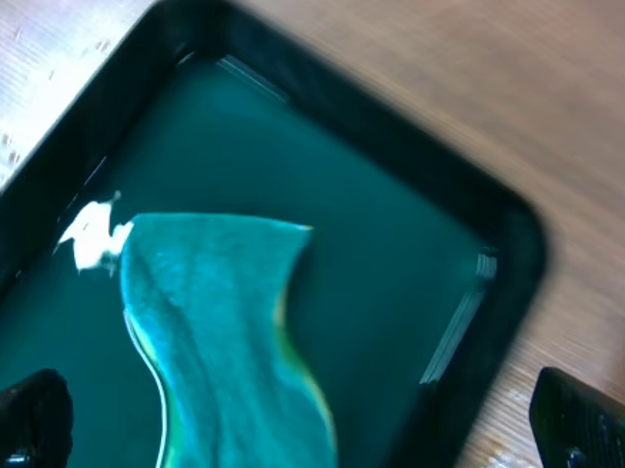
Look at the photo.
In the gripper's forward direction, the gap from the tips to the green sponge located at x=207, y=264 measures 8 cm.
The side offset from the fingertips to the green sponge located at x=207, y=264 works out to 3 cm left.
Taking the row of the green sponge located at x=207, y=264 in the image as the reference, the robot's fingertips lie below it.
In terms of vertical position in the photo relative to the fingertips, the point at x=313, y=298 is further up.
